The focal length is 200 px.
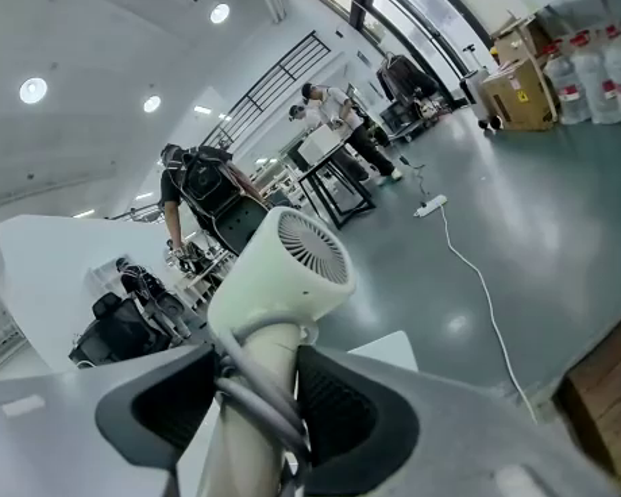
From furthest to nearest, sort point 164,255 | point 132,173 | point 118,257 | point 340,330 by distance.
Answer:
point 132,173
point 164,255
point 118,257
point 340,330

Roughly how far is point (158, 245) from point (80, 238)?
1.750 m

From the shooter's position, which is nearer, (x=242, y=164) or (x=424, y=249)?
(x=424, y=249)

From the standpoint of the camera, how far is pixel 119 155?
4359 millimetres

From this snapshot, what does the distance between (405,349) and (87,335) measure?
2611 mm

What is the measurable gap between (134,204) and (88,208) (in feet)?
6.657

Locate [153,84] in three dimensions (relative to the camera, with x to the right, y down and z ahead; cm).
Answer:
(-386.3, -447.0, 342.2)

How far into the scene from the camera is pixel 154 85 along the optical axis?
3.484m

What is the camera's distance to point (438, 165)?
6.106ft

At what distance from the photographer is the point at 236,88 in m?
4.560

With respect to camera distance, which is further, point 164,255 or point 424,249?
point 164,255

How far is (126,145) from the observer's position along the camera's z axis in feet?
14.045

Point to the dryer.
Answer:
(282, 269)

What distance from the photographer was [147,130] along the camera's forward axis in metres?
4.522

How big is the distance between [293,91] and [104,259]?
18.380 feet

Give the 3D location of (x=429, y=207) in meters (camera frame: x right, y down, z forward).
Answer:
(0.859, -0.284, 1.412)

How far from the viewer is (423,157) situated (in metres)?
2.323

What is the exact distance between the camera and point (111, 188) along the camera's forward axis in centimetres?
504.1
